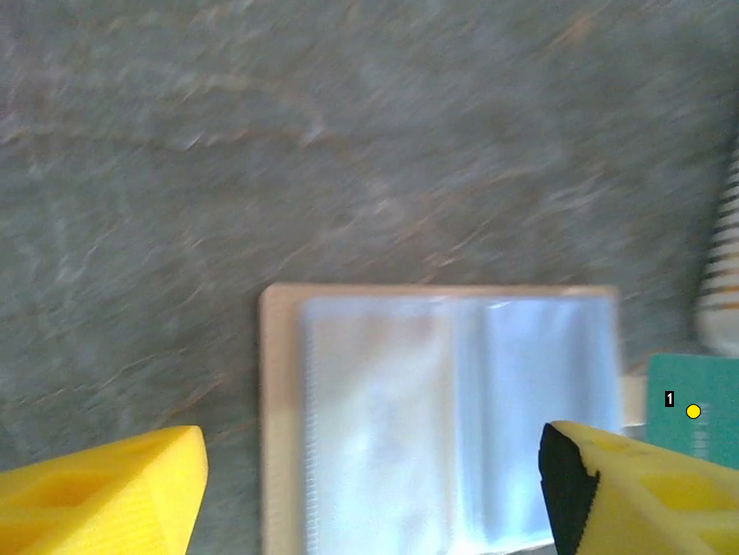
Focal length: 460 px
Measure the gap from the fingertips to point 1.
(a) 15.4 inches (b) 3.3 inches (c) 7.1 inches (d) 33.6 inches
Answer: b
